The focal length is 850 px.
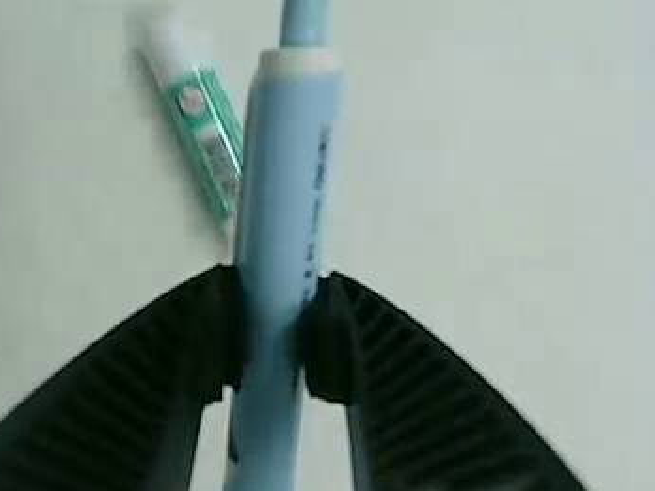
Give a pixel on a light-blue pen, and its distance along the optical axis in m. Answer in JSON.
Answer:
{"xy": [281, 160], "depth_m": 0.126}

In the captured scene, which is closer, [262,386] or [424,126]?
[262,386]

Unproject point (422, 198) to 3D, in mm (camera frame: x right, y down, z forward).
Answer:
(34, -17, 303)

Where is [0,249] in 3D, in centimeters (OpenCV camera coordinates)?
(-10.7, 0.1, 27.8)

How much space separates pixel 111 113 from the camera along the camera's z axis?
28.4 centimetres

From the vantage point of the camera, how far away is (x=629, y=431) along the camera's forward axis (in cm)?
31.0

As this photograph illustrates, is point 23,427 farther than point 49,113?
No

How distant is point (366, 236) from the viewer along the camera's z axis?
298 millimetres

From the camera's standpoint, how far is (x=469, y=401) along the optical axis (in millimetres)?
104

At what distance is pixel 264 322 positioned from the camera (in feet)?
0.438

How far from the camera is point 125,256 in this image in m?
0.283

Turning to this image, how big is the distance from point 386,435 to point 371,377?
0.47 inches

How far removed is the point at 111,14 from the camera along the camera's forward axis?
0.936 feet

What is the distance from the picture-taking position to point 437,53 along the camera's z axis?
30.5cm

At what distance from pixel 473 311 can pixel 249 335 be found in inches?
7.10

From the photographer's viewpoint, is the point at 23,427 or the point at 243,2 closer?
the point at 23,427
